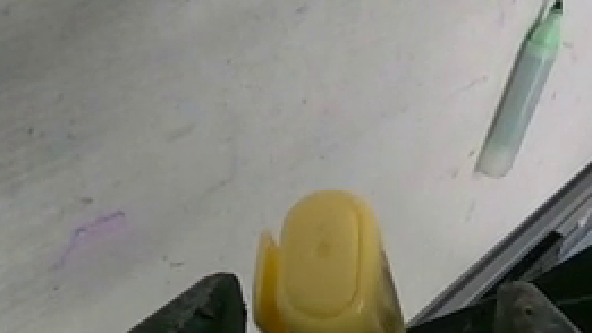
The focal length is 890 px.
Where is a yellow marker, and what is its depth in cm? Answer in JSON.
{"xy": [327, 304], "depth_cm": 12.5}
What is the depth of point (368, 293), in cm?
12.7
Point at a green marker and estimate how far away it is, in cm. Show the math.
Pixel: (543, 41)
Endpoints: (490, 174), (558, 1)
Span in pixels = √((558 - 490)² + (174 - 1)²) = 186 px
Physical span ≈ 10.2 cm
Depth = focal length · physical span / span in pixels = 890 · 10.2 / 186 = 48.8 cm
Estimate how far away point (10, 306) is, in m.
0.25
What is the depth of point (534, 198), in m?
0.62
